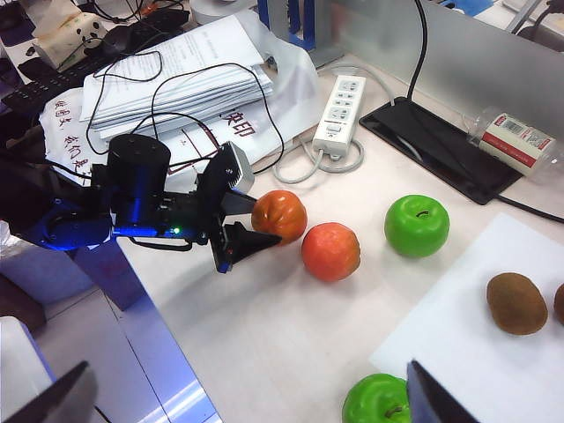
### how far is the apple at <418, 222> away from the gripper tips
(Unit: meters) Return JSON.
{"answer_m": 0.435}

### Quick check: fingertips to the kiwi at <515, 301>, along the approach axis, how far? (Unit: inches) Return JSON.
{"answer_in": 10.6}

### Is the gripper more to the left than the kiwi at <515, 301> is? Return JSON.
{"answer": true}

